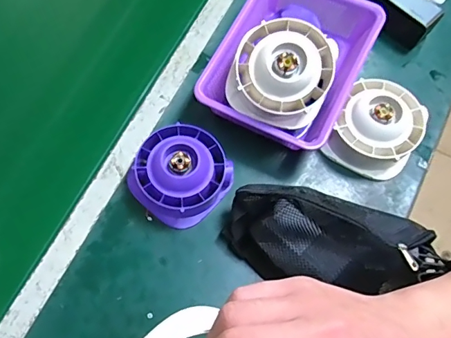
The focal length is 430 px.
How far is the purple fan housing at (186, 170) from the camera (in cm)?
63.2
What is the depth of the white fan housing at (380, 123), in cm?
64.7
